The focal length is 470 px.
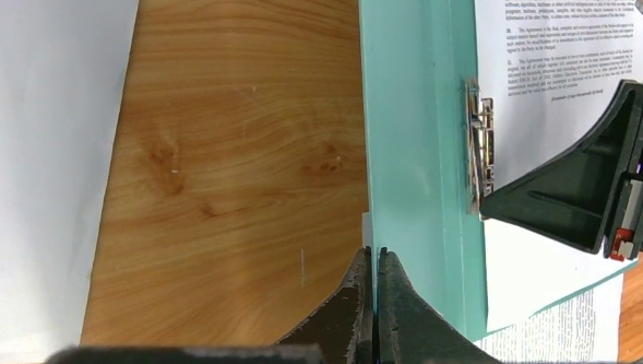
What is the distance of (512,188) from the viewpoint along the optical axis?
29.1 cm

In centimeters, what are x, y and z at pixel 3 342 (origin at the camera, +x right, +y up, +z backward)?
(-14.3, -7.3, -22.8)

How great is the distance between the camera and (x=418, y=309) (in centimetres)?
9.3

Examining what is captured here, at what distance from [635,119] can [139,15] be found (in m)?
0.255

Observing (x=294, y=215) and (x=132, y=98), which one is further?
(x=294, y=215)

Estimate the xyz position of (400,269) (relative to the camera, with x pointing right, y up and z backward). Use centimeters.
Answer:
(2.1, -2.3, -12.2)

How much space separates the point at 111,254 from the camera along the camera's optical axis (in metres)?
0.242

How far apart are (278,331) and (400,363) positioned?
23.1 centimetres

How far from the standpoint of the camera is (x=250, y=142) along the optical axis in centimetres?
26.3

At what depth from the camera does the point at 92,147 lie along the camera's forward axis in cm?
23.3

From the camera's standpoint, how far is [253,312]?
27.6 cm

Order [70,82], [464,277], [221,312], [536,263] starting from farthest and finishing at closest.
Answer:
1. [536,263]
2. [464,277]
3. [221,312]
4. [70,82]

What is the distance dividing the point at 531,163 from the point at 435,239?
107mm

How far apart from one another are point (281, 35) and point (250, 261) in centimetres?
12.5

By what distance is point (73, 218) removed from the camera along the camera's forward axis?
0.764 ft

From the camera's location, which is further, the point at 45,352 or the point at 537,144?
the point at 537,144

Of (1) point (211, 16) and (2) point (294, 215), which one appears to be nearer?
(1) point (211, 16)

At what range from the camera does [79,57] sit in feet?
0.742

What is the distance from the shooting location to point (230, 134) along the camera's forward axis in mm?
258

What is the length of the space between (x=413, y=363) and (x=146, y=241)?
8.16 inches

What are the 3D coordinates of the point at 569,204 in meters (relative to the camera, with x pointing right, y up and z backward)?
(0.151, -0.014, -0.270)

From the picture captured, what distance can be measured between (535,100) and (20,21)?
31.6 cm

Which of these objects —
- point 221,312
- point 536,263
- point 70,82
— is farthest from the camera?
point 536,263
